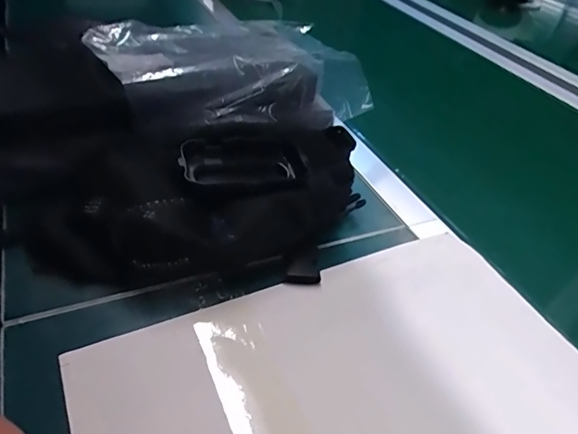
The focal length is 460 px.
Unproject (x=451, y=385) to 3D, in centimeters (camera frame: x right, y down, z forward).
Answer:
(11.7, 12.1, 32.9)

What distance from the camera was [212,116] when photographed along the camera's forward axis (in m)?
0.44

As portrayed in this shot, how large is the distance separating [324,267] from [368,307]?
0.166 feet

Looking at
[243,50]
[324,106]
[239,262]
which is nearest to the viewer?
[239,262]

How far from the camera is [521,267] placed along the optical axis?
1.10 metres

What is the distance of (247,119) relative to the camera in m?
0.46

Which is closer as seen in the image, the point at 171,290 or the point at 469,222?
the point at 171,290

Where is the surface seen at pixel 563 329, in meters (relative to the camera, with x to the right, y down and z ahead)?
(0.499, 0.204, 0.832)

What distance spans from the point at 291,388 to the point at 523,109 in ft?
3.16

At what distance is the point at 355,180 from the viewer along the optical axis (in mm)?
457

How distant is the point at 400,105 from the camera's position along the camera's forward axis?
1.32 metres

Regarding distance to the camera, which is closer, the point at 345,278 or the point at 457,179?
the point at 345,278

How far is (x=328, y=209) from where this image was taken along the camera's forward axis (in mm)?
430

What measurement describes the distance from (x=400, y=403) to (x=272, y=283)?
0.13m

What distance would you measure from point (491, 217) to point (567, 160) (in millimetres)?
205

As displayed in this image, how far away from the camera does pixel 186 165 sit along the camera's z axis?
38.8 cm

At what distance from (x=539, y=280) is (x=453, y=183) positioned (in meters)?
0.30

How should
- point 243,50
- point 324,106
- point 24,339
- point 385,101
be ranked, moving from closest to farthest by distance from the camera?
1. point 24,339
2. point 324,106
3. point 243,50
4. point 385,101

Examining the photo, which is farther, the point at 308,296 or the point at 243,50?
the point at 243,50

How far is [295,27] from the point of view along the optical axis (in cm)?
54.2

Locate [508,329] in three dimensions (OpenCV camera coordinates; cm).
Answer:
(17.7, 9.1, 37.0)

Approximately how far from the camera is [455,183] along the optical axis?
1168mm

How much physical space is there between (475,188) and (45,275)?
1.02m
